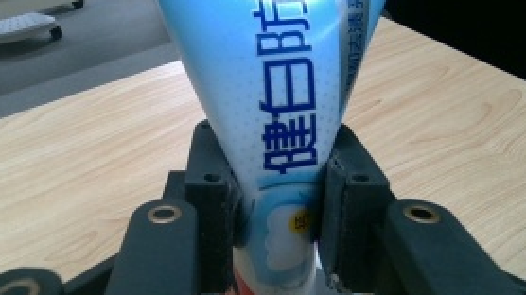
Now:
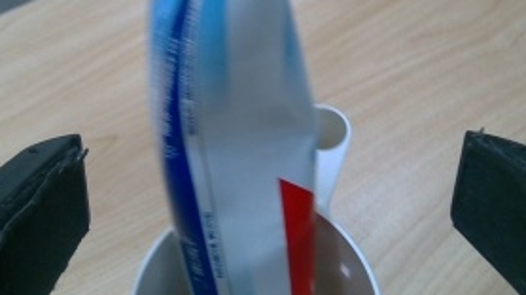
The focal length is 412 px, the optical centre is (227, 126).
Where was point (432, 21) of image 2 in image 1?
[428, 128]
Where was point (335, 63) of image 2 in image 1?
hidden
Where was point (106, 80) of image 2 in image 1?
[126, 167]
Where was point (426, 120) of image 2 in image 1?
hidden
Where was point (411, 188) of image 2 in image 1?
hidden
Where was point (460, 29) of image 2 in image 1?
[455, 135]
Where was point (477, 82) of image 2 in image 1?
[475, 182]
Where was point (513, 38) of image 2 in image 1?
[505, 145]
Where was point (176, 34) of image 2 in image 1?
moved
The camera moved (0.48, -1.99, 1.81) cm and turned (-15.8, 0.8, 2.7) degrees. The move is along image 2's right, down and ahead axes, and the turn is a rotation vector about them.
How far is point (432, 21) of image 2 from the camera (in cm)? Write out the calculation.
In image 1: (428, 128)
Lens distortion: small
Without the rotation = (428, 128) rotated by (15.8, -0.8, -2.7) degrees = (426, 2)
Disparity in y = 2 - 21 = -19 px
Pixels from centre = 2 - 126 = -124 px
Depth = (focal length * move down - pixels from centre * move ahead) / disparity = (412 * (-1.99) - (-124) * 1.81) / (-19) = (-819.88 - (-224.44)) / (-19) = -595.44 / (-19) = 31.3 cm
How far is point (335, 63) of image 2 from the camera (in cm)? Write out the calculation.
In image 1: hidden, so can't triangulate
Depth by eye ≈ 30.3 cm
